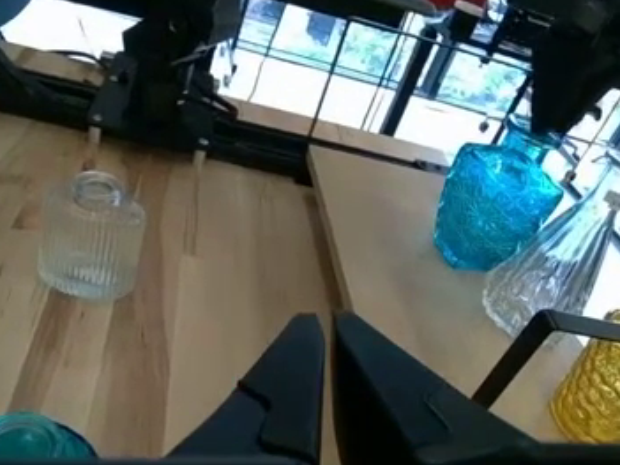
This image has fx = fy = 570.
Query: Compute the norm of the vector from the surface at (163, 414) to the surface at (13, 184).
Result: approx. 25.7 cm
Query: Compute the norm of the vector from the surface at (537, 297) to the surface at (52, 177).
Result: approx. 41.1 cm
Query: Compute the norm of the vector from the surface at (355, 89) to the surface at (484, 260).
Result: approx. 270.6 cm
